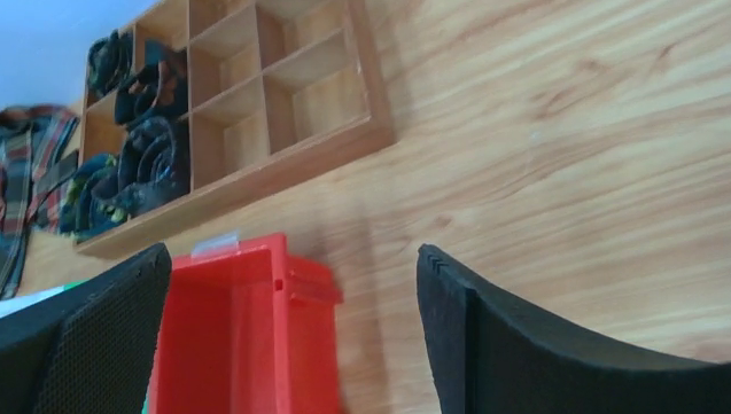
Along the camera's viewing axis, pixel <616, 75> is 329 millimeters out.
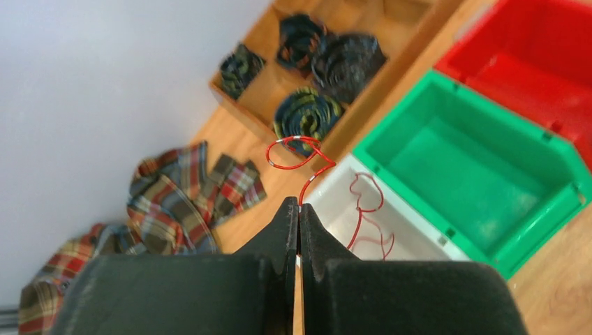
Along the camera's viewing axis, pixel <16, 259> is 464 millimeters out.
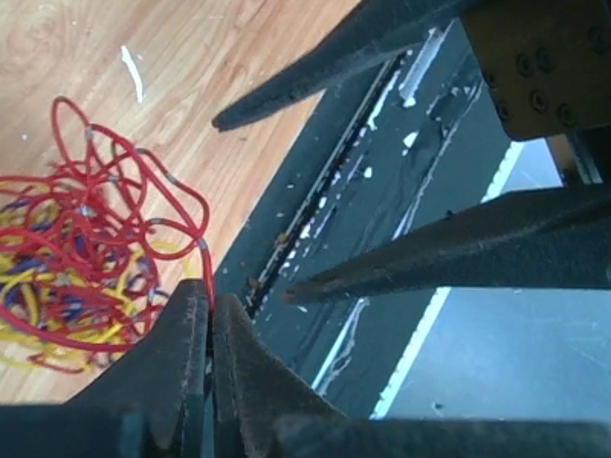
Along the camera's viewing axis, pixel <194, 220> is 397 millimeters out.
